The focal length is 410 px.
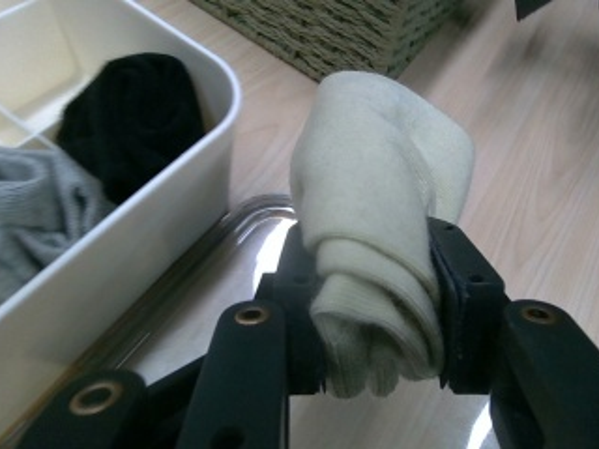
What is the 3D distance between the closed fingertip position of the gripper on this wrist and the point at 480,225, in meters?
0.151

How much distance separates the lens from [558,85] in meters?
0.304

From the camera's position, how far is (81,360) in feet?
0.564

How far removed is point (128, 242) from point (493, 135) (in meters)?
0.239

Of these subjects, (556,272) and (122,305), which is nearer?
(122,305)

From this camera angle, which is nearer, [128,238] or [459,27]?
[128,238]

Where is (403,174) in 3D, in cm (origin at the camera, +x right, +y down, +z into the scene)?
(2.3, -1.1, 8.7)

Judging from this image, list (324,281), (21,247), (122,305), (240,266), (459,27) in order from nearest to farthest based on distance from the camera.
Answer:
(324,281) → (21,247) → (122,305) → (240,266) → (459,27)

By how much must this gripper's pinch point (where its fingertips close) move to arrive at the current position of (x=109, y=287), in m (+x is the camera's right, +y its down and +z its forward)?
(-0.088, 0.016, 0.041)

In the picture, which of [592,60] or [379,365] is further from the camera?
[592,60]

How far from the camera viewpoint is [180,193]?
0.151m

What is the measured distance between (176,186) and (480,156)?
0.201m

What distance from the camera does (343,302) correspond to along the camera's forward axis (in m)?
0.072

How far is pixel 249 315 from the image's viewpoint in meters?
0.070

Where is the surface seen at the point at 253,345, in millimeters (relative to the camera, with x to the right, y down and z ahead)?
(-7, 18, 62)

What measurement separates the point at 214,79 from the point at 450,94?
0.186 meters

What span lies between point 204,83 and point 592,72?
0.329m

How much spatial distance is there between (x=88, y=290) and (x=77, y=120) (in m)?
0.067

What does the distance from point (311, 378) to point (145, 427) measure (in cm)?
2.9

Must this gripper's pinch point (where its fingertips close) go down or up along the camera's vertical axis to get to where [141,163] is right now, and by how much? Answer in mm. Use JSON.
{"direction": "up", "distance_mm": 27}

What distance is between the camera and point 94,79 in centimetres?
15.9

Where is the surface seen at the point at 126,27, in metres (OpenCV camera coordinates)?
(-0.075, -0.086, 0.180)

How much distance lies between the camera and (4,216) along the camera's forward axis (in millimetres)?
128

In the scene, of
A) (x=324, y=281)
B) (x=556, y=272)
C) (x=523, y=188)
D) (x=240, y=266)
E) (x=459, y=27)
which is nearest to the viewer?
(x=324, y=281)

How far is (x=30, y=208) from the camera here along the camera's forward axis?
0.425ft

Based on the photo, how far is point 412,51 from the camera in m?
0.278

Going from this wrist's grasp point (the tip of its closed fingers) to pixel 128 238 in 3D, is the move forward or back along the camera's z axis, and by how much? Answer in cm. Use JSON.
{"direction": "forward", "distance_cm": 2.8}
